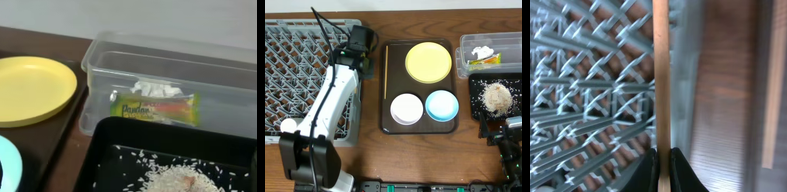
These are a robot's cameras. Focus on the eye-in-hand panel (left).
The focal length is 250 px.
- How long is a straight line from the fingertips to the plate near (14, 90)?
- 13.9 in
